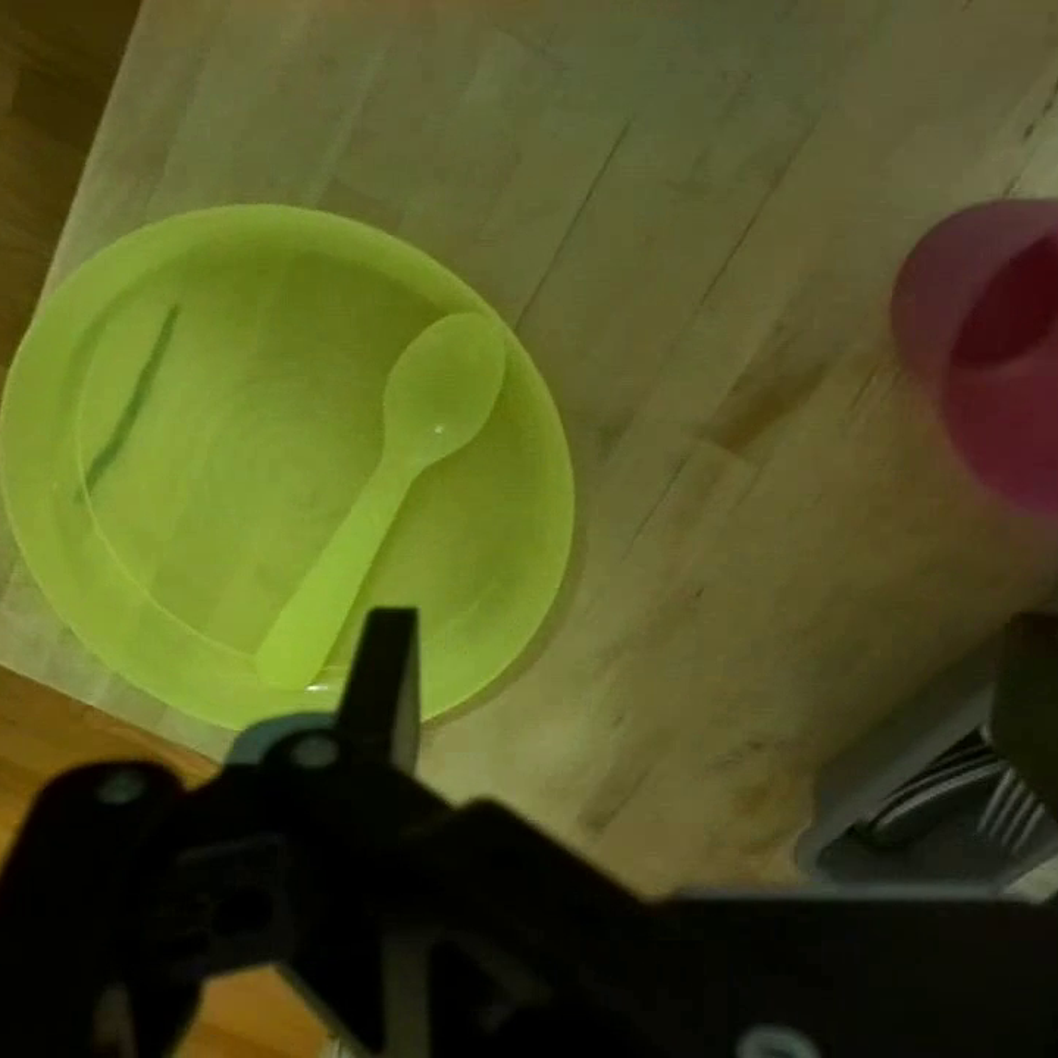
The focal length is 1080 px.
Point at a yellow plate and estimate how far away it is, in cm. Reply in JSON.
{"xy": [188, 431], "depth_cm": 36.1}
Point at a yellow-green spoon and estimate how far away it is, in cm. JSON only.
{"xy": [450, 369], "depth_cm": 33.6}
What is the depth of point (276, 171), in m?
0.324
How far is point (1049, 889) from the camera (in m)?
0.410
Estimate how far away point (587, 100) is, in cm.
31.2
